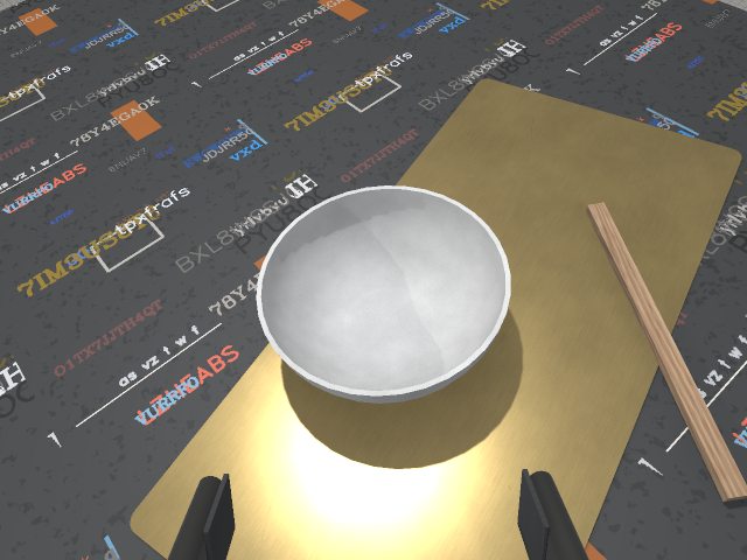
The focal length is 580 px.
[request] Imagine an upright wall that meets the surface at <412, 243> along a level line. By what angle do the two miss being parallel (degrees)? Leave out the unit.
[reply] 41
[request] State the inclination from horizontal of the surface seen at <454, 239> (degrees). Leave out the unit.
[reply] 63
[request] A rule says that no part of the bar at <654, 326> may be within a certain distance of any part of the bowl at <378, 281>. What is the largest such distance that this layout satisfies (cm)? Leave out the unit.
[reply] 9.6
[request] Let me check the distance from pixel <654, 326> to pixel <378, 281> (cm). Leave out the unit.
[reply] 18.5
